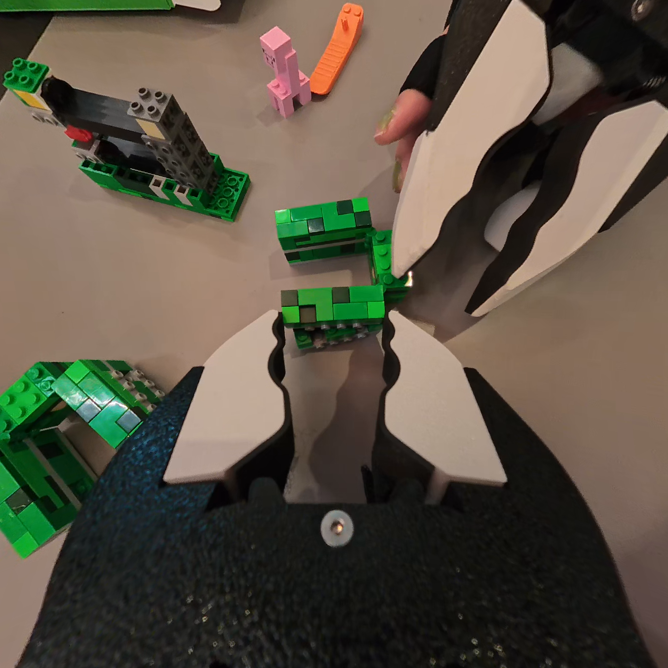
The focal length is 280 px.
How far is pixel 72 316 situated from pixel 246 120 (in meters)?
0.171

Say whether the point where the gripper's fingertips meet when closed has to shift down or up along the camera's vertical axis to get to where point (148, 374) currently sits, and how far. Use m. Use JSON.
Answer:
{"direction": "down", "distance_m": 0.032}

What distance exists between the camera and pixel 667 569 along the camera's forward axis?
0.445 ft

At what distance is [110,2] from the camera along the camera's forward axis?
0.208 metres

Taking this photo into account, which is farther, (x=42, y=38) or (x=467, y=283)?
(x=42, y=38)

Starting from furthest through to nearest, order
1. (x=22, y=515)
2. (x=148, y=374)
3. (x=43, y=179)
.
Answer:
1. (x=43, y=179)
2. (x=148, y=374)
3. (x=22, y=515)

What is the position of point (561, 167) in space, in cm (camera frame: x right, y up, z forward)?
(8.9, 6.5, 11.0)

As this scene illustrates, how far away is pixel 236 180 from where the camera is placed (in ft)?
0.592

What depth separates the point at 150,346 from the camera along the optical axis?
0.164m

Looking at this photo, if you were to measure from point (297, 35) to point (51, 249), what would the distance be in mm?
230

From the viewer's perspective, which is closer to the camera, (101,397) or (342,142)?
(101,397)

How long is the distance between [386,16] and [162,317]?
273 mm

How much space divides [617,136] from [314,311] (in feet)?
0.425

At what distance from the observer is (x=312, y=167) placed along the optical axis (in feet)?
0.612

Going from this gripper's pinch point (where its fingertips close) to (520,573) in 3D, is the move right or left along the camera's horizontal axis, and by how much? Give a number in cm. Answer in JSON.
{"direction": "right", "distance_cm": 2.9}

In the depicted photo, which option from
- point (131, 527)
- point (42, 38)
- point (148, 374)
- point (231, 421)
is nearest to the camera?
point (131, 527)

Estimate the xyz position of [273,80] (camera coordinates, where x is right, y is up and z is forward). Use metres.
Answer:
(-0.039, 0.166, 0.184)

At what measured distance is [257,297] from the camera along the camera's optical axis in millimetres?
169

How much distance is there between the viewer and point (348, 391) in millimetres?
157

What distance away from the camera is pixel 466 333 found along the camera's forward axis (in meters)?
0.162

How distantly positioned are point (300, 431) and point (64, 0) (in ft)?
1.164

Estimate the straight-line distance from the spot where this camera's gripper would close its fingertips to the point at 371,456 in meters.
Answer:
0.077

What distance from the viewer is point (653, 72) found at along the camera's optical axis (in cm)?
9.5

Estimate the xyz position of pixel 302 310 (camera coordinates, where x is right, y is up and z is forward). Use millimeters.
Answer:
(-15, 11, 132)

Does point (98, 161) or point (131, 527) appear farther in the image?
point (98, 161)

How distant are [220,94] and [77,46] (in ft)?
0.403

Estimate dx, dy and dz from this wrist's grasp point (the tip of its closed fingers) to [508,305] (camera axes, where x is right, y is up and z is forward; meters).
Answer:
(0.102, 0.007, 0.021)
